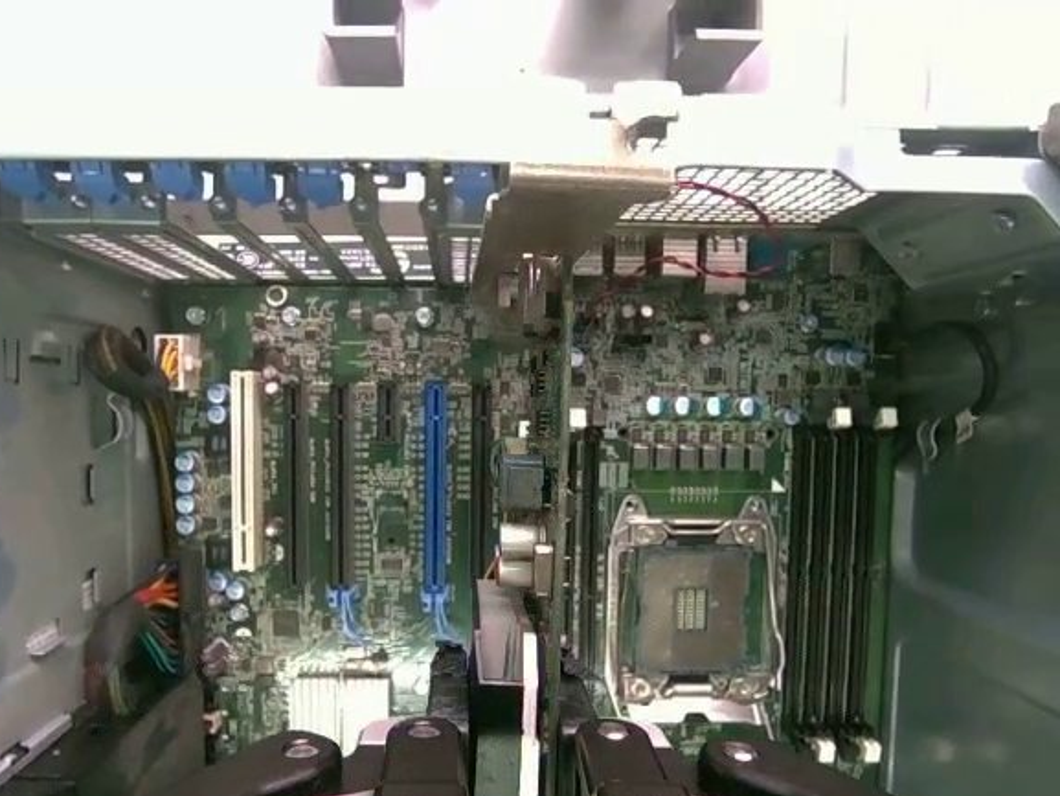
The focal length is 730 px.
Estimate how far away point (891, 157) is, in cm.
18.3
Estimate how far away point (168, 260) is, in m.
0.262
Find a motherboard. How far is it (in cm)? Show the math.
Pixel: (368, 427)
Opposite edges: (178, 487), (887, 501)
Apparent span = √((887 − 178)² + (501 − 487)²) = 709 px
True span ≈ 31.5 cm
Distance from the camera = focal length × true span ÷ apparent span = 730 × 31.5 ÷ 709 = 32.4 cm
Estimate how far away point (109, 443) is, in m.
0.272
